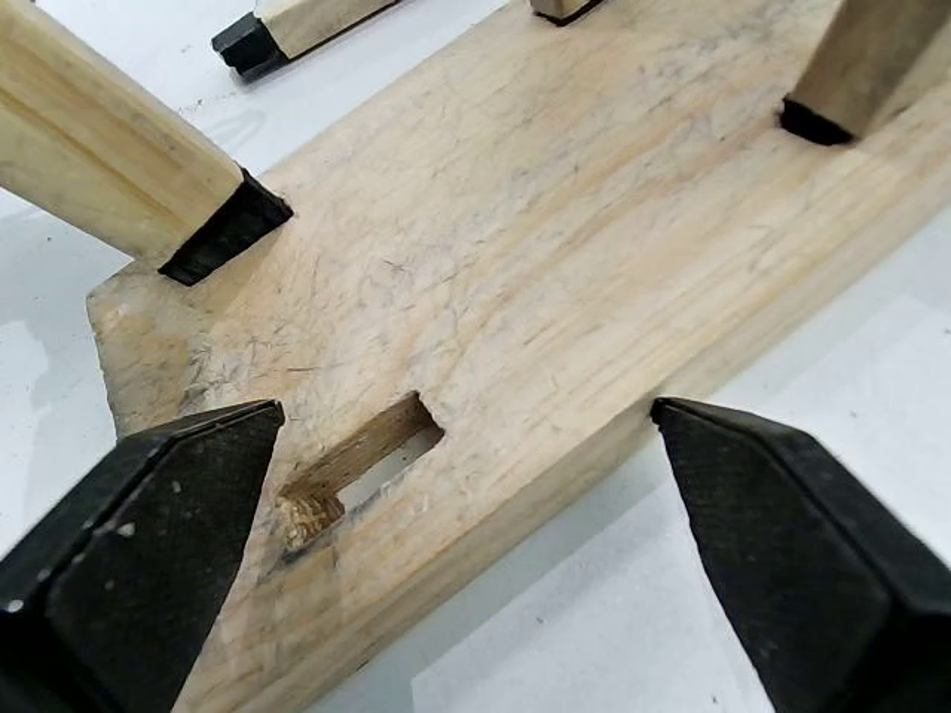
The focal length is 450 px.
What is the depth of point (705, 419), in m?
0.08
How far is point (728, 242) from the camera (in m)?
0.10
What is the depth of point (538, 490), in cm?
9.0
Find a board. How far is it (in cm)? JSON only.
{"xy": [566, 226], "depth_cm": 11.2}
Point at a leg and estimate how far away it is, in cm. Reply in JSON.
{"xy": [94, 152], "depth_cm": 11.9}
